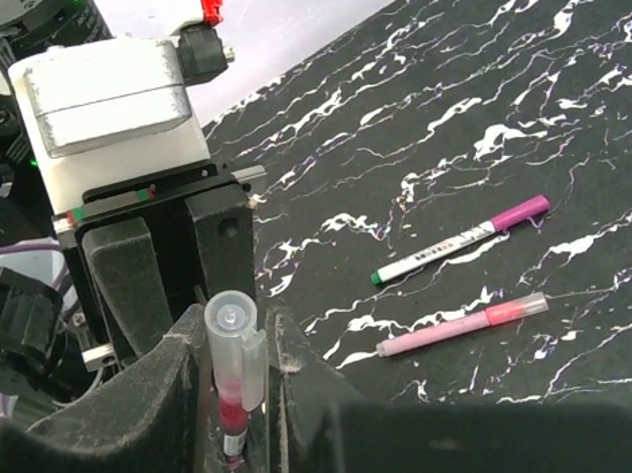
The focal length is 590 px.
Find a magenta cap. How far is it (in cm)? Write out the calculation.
Pixel: (521, 212)
Opposite edges: (494, 226), (546, 200)
Size in the image = sqrt((546 - 494)^2 + (226 - 200)^2) = 58 px
Physical size ≈ 4.1 cm
Depth = focal length * physical size / size in the image = 590 * 4.1 / 58 = 41.7 cm
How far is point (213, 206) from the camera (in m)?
0.202
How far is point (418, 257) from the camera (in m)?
0.454
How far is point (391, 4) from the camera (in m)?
0.657
